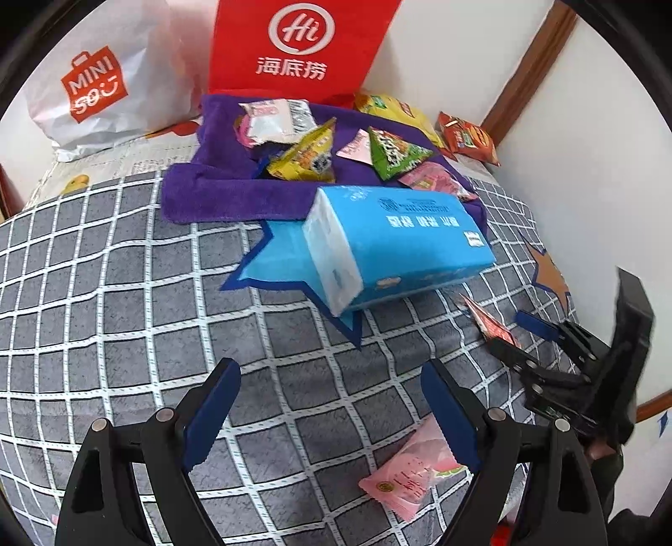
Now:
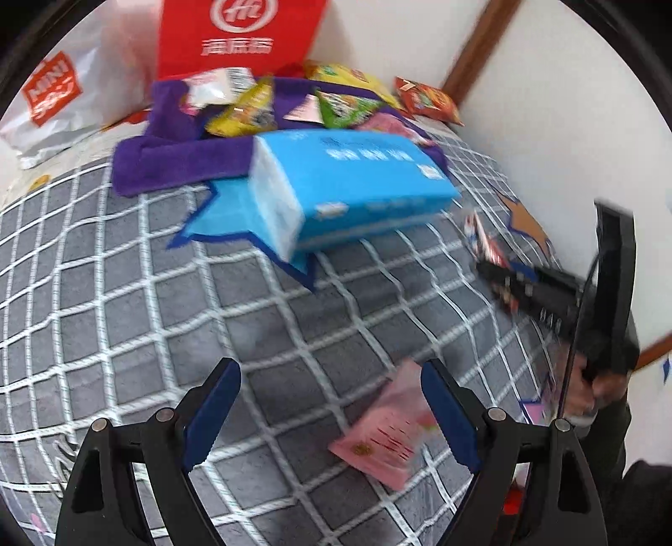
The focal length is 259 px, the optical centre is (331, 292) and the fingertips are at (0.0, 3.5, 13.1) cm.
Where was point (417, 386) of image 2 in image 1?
[437, 438]
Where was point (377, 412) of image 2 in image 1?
[402, 457]
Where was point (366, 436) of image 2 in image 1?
[390, 476]
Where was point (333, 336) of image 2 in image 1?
[372, 389]
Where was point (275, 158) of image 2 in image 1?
[338, 220]
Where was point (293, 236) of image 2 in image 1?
[347, 298]
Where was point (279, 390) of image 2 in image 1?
[324, 436]
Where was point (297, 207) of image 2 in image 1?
[356, 275]
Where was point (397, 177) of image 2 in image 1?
[444, 246]
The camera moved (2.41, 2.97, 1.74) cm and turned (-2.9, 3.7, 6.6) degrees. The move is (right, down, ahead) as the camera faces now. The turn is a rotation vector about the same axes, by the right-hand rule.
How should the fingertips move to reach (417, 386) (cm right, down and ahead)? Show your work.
Match in image 1: (437, 438)
Lens distortion: too large to triangulate
Estimated depth ≈ 14.0 cm
Right of the camera ≈ 5.1 cm
Down from the camera ≈ 5.6 cm
Offset = (right, down, depth) - fingertips = (5.1, 5.6, 14.0) - (0.0, 3.5, 13.1) = (5.1, 2.1, 0.9) cm
Would the fingertips close on that exact spot? no
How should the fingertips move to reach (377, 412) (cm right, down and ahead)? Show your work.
Match in image 1: (402, 457)
Lens distortion: too large to triangulate
Estimated depth ≈ 13.4 cm
Right of the camera ≈ 2.6 cm
Down from the camera ≈ 6.8 cm
Offset = (right, down, depth) - fingertips = (2.6, 6.8, 13.4) - (0.0, 3.5, 13.1) = (2.6, 3.3, 0.3) cm
Would the fingertips close on that exact spot? no
